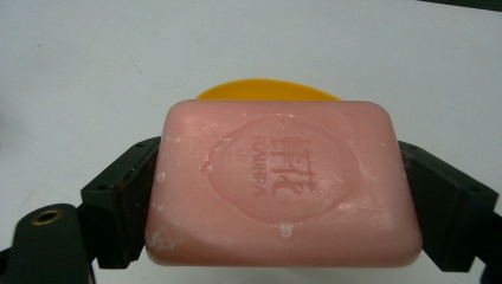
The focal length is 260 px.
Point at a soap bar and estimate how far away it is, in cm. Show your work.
Position in the image: (284, 182)
Opposite edges: (154, 182), (408, 184)
Size in the image = sqrt((408 - 154)^2 + (184 - 182)^2) = 254 px
Actual size ≈ 7.4 cm
Distance from the camera = focal length * actual size / size in the image = 260 * 7.4 / 254 = 7.6 cm
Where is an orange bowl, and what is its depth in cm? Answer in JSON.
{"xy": [266, 90], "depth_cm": 16.9}
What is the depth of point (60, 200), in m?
0.21
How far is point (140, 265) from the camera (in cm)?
17.7
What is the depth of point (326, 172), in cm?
7.3
